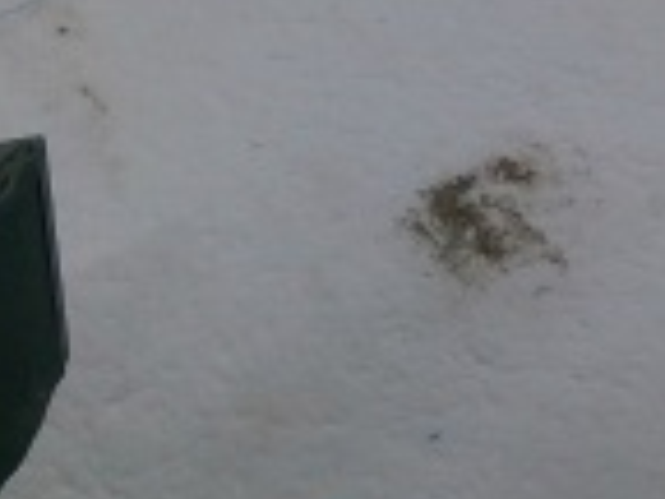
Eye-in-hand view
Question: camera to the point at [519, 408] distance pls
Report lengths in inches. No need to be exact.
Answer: 5

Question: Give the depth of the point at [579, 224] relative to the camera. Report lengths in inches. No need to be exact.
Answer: 6

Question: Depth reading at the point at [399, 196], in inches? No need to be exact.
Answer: 6

